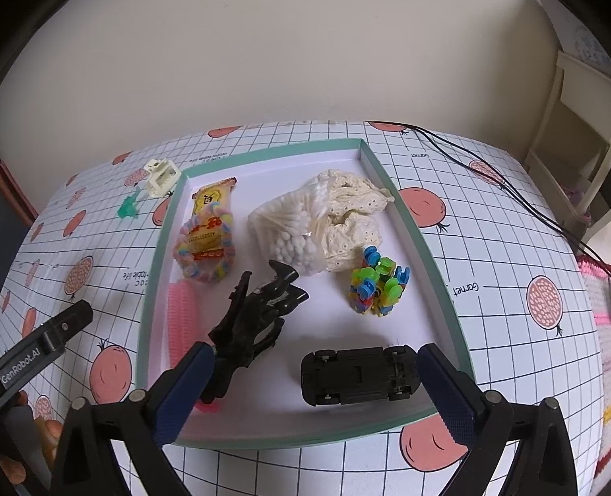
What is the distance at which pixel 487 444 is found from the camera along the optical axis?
35 mm

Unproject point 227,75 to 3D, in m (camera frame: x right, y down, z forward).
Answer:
(-0.151, -0.336, 0.367)

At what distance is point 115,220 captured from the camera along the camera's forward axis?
0.935ft

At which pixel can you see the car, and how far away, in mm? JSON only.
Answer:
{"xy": [358, 376], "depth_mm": 123}

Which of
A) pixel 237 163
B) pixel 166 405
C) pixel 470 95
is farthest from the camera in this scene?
pixel 470 95

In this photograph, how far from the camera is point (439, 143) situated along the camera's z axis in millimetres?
326

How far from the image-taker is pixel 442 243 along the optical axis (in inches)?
8.27

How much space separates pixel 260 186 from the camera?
0.272 m

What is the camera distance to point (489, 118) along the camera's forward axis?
0.338 metres

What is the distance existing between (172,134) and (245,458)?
0.592 m

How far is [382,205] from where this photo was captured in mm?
203

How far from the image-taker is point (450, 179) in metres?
0.270

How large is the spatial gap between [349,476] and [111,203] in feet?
1.573

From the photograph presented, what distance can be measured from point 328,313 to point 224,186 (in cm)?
16.5

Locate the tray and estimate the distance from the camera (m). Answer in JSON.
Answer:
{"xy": [412, 227], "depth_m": 0.190}

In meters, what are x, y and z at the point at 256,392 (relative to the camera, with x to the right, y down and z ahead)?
(-0.035, 0.098, 0.144)

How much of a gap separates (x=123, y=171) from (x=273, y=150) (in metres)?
0.358

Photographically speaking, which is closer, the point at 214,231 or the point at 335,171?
the point at 214,231

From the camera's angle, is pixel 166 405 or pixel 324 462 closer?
pixel 166 405
